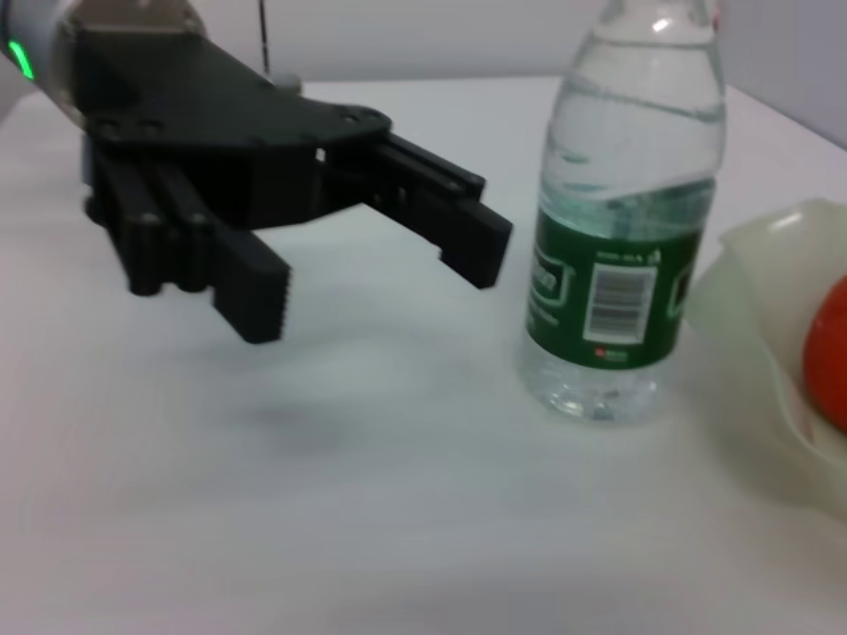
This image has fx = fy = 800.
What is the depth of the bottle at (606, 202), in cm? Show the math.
Physical size ≈ 5.8 cm
Opposite edges: (538, 191), (707, 220)
Apparent size = √((707 - 538)² + (220 - 191)²) = 171 px
Depth = focal length · physical size / apparent size = 800 · 5.8 / 171 = 27.1 cm
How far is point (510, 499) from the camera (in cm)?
27.7
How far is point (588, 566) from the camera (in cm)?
25.4
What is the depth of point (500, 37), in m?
0.709
